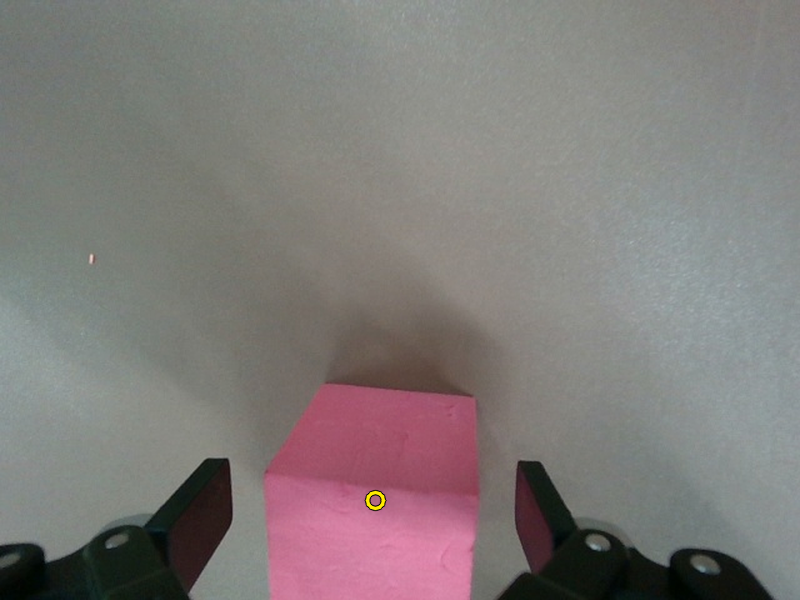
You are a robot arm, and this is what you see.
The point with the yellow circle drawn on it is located 1.4 inches from the end effector's fingertips.
